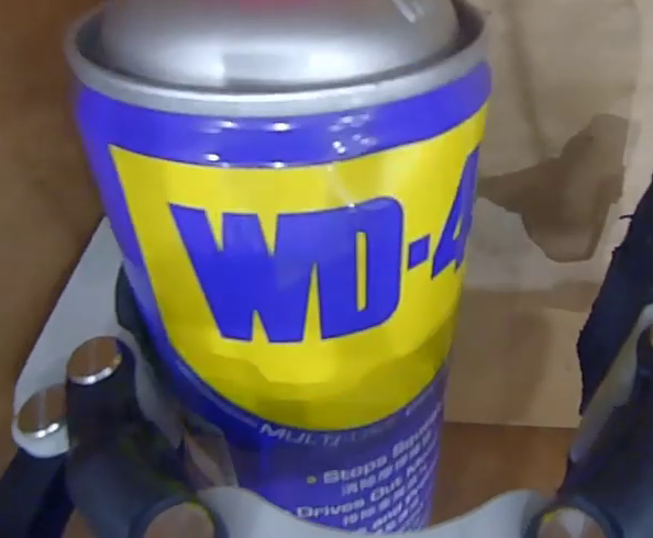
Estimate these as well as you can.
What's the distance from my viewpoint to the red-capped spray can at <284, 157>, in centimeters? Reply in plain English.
The red-capped spray can at <284, 157> lies at roughly 5.7 cm from the camera.
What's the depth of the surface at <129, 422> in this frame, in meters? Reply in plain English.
From where the picture was taken, the surface at <129, 422> is about 0.081 m away.
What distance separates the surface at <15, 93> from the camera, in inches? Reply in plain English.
The estimated depth of the surface at <15, 93> from the camera is 3.8 in.
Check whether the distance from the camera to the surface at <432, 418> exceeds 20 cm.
No.
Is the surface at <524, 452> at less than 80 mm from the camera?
No.
